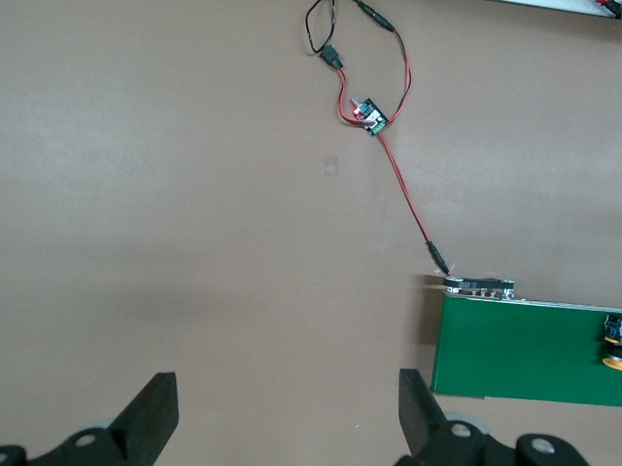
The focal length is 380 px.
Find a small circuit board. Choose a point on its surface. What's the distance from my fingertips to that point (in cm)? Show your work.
Where the fingertips would meet: pixel (290, 379), depth ≈ 16.4 cm
Small circuit board: pixel (365, 112), depth ≈ 57.9 cm
Forward = object depth − fingertip depth = 57.9 − 16.4 = 41.5 cm
Right of the fingertips ≈ 9.0 cm
Down from the fingertips ≈ -25.5 cm
Total distance = √(forward² + right² + down²) = √(41.5² + 9.0² + (-25.5)²) = 49.5 cm
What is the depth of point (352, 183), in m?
0.597
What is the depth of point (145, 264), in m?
0.592
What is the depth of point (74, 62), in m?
0.557
